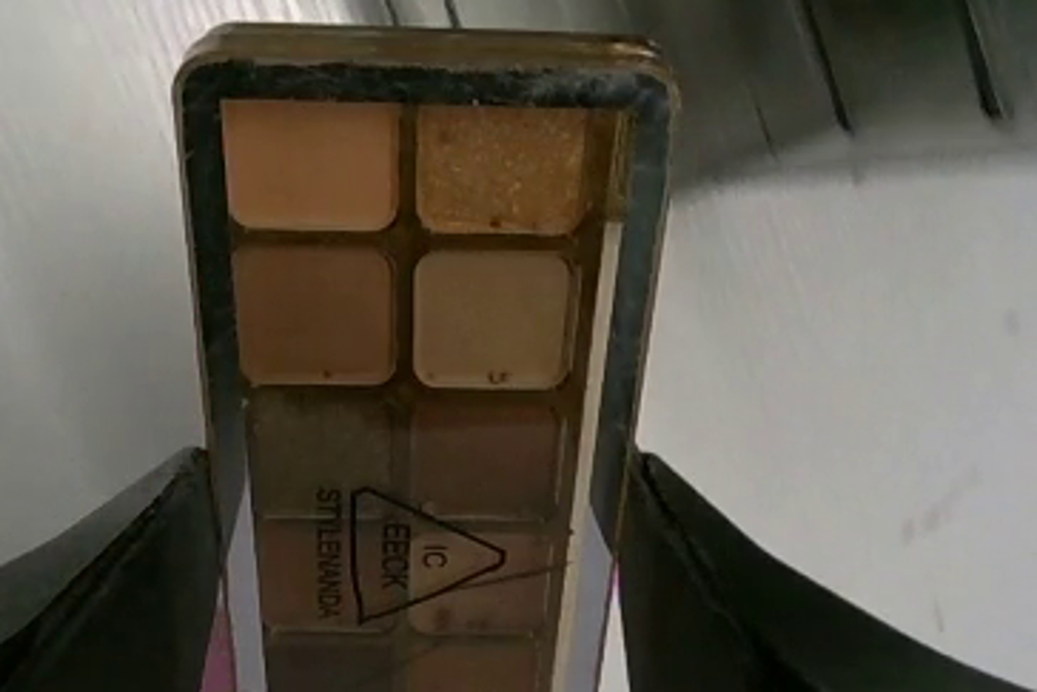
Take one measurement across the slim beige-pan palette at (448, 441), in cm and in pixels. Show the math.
True span: about 5.0 cm
Opposite edges: (212, 441), (631, 441)
Apparent span = 631 - 212 = 419 px
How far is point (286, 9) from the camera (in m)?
0.283
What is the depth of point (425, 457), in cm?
13.4
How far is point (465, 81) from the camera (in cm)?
11.2
